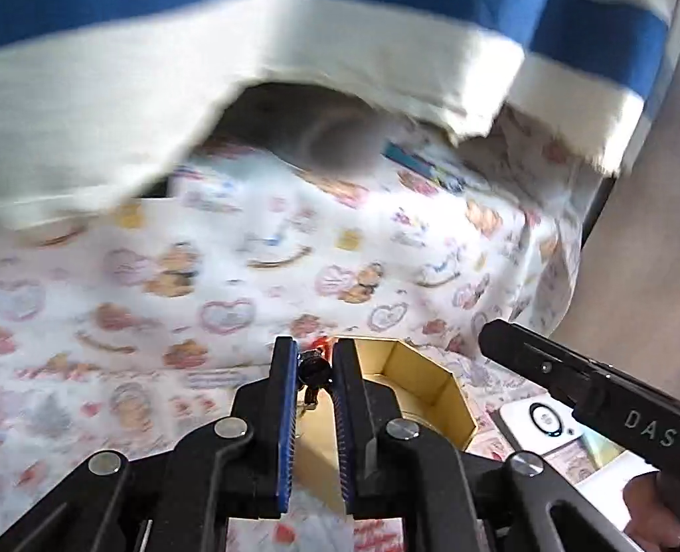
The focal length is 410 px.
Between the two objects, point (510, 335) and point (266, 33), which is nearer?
point (266, 33)

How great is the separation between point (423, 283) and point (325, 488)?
0.166 meters

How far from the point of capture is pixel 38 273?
0.173m

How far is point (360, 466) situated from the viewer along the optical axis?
0.245ft

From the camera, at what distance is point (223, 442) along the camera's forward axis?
0.074 meters

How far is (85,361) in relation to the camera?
226 mm

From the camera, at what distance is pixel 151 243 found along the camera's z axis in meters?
0.194

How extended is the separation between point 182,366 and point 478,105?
9.43 inches

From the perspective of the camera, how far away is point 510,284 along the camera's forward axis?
0.350m

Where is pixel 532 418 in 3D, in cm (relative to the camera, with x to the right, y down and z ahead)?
(17.2, 12.9, 32.1)

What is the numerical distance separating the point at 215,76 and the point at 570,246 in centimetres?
36.4

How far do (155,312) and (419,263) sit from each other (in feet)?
0.588

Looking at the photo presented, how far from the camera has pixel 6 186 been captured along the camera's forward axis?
76mm

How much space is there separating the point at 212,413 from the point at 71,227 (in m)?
0.141

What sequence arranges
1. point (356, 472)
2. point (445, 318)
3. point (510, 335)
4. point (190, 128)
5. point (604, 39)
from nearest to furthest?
1. point (356, 472)
2. point (190, 128)
3. point (510, 335)
4. point (604, 39)
5. point (445, 318)

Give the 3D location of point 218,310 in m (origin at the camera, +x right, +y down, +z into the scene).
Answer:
(-0.074, 0.022, 0.243)

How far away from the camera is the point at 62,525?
0.158 feet

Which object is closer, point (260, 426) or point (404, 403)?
point (260, 426)

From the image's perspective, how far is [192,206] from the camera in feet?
0.630

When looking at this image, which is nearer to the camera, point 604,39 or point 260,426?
point 260,426

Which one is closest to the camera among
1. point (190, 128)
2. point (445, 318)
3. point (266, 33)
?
point (190, 128)

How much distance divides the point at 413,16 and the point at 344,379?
14.3 cm

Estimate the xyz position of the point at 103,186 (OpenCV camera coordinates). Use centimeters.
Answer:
(-6.1, -2.2, 9.1)
